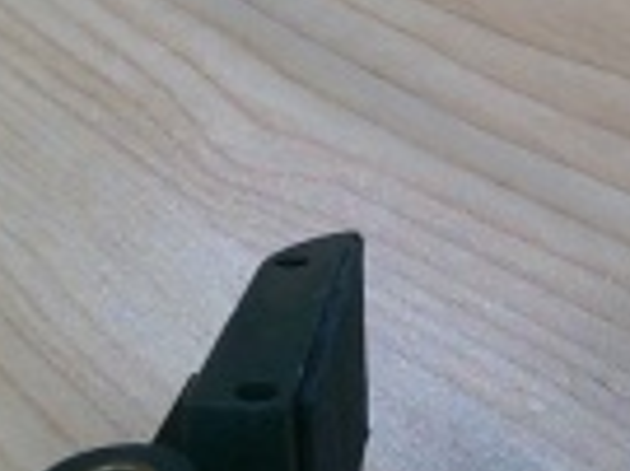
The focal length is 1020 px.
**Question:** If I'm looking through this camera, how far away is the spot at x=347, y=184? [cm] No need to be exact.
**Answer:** approx. 15 centimetres

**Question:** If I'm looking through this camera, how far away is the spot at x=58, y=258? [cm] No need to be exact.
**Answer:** approx. 14 centimetres

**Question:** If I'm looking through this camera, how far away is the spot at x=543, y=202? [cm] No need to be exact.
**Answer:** approx. 15 centimetres

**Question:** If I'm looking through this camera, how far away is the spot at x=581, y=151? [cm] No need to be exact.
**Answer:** approx. 15 centimetres

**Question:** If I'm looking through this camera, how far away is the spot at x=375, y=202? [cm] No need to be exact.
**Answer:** approx. 15 centimetres

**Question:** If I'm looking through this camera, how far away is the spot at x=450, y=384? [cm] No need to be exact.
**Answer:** approx. 13 centimetres

